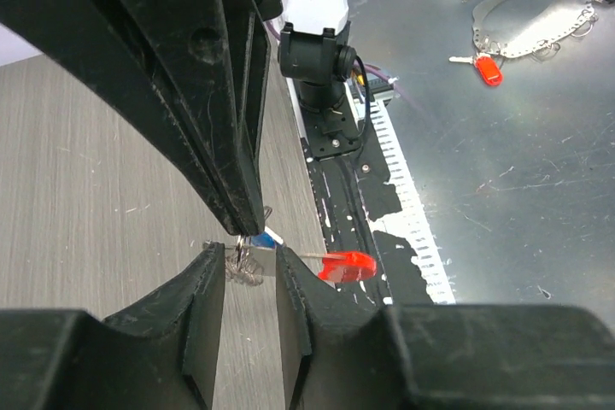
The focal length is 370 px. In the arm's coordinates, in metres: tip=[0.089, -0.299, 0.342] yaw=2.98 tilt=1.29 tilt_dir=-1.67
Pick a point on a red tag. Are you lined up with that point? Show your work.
Red tag: pixel (354, 265)
Spot straight below the gripper: (309, 329)
Error right in the picture ≈ 0.044 m
Error up in the picture ≈ 0.004 m
Picture right, in the arm's axes = (cos(yaw), sin(yaw)) = (cos(2.98), sin(2.98)) = (-0.987, 0.161)
Picture up, in the arm's axes = (-sin(yaw), cos(yaw)) = (-0.161, -0.987)
Move = error right × picture right + error up × picture up = 0.044 × (-0.987, 0.161) + 0.004 × (-0.161, -0.987) = (-0.044, 0.003) m
Target = tip + move = (0.089, -0.299) + (-0.044, 0.003) = (0.045, -0.296) m
Distance to move = √((-0.044)² + 0.003²) = 0.044 m
Lined up (within 0.02 m)? 0.044 ≥ 0.02, so no
